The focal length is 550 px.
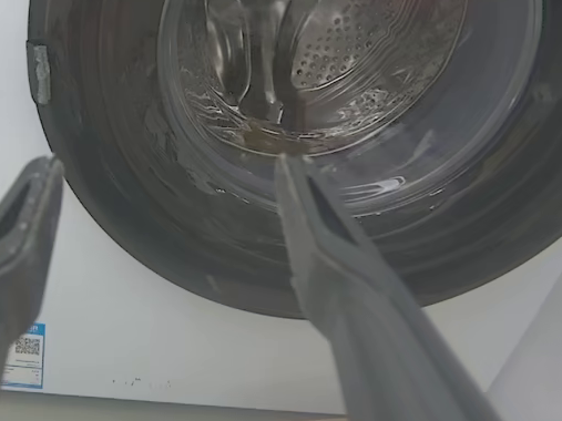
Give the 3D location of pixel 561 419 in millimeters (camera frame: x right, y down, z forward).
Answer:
(394, 295, 889)

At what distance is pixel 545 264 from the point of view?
65.0 centimetres

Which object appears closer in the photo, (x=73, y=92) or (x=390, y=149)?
(x=73, y=92)

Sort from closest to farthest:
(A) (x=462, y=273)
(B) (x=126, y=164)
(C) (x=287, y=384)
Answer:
(B) (x=126, y=164) < (A) (x=462, y=273) < (C) (x=287, y=384)

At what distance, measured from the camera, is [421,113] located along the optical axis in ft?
1.803

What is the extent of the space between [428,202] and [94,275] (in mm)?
337

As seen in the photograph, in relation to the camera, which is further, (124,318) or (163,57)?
(124,318)

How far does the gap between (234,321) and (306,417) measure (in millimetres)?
211

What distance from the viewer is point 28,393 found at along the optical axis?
26.85 inches

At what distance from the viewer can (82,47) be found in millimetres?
389

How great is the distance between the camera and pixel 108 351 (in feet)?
2.068

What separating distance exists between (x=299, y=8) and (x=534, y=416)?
708 mm

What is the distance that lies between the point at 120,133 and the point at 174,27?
10.0 centimetres

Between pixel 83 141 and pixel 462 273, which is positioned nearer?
pixel 83 141

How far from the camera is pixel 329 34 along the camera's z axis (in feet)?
1.625

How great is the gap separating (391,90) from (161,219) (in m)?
0.254

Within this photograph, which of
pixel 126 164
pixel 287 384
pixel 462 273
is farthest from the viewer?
pixel 287 384

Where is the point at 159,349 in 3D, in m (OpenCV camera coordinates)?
(-0.141, 0.160, 0.640)

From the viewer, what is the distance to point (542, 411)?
893 millimetres

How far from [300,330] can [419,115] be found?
274mm

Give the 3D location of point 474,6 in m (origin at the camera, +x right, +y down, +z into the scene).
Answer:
(0.164, -0.175, 0.476)

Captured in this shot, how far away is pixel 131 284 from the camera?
0.572 metres

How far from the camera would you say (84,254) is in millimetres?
539
